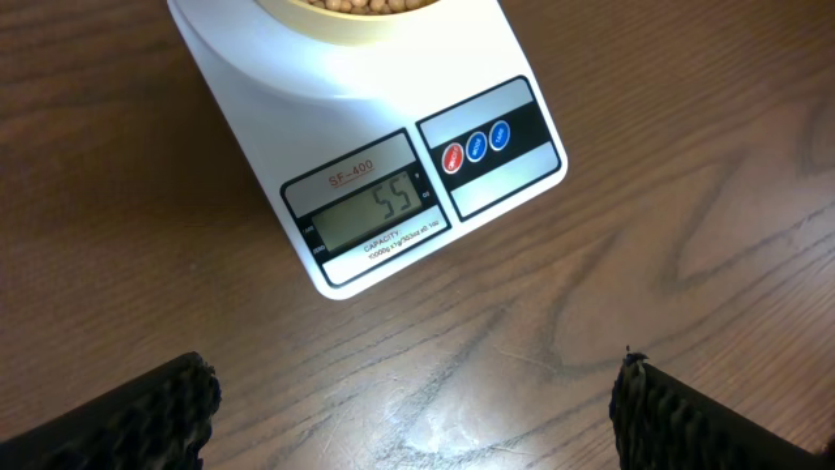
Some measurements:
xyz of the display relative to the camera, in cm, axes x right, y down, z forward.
[-2.4, -1.3, 20.6]
